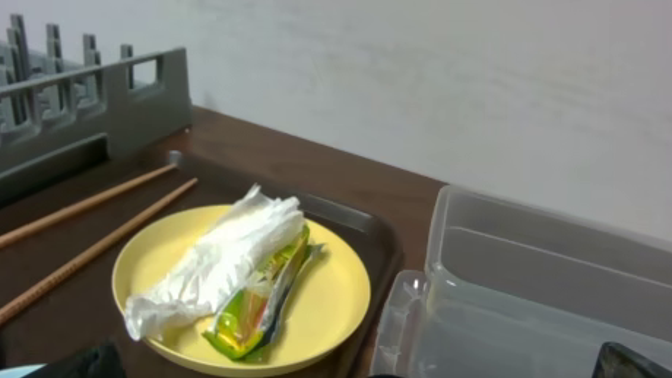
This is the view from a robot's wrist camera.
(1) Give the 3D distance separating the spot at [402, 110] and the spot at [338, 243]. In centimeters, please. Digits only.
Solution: 24.9
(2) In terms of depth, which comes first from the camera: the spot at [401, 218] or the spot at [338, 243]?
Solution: spot at [338, 243]
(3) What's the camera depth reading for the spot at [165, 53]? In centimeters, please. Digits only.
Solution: 55.3
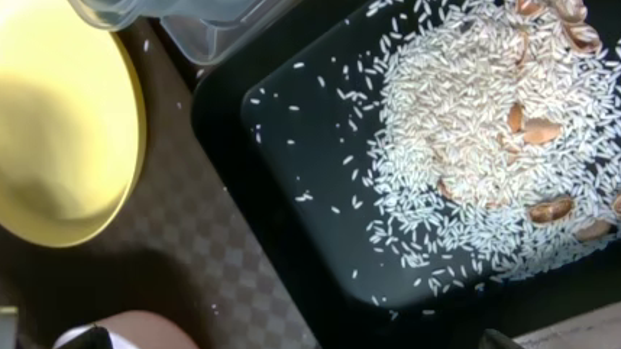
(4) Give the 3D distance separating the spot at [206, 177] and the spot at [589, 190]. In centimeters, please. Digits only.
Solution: 21.3
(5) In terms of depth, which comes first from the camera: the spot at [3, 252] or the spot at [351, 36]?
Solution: spot at [351, 36]
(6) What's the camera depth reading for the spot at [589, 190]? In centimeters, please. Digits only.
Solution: 23.0
